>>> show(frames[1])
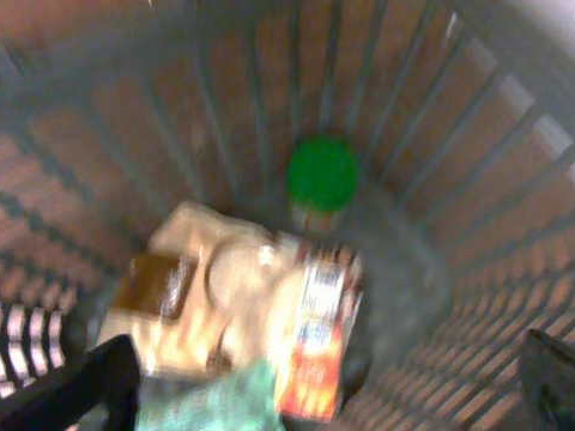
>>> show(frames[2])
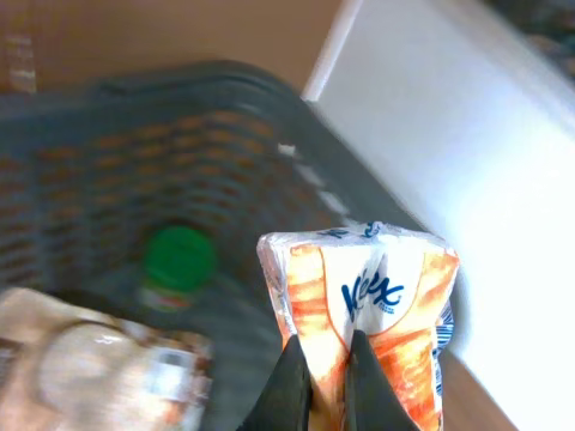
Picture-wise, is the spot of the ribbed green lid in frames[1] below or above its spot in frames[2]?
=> Above
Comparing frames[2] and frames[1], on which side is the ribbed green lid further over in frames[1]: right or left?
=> Right
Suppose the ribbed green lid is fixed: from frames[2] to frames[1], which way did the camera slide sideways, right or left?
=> Left
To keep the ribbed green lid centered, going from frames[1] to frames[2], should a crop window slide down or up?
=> Down
